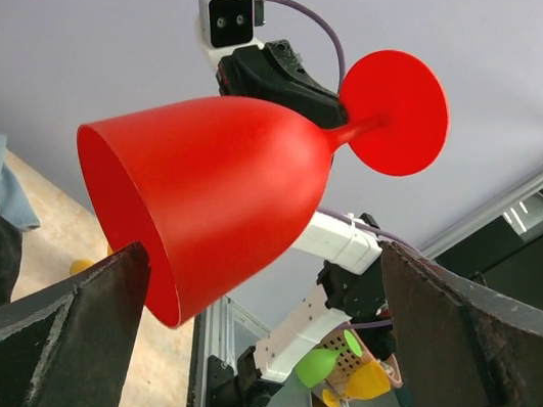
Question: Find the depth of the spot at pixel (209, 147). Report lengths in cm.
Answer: 13.0 cm

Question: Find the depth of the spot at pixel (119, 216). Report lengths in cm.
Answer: 17.3 cm

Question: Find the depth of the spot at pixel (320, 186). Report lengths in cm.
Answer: 16.9 cm

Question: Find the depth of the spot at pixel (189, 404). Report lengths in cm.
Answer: 70.7 cm

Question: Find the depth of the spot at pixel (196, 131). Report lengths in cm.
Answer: 13.2 cm

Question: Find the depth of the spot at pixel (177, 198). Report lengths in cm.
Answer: 11.7 cm

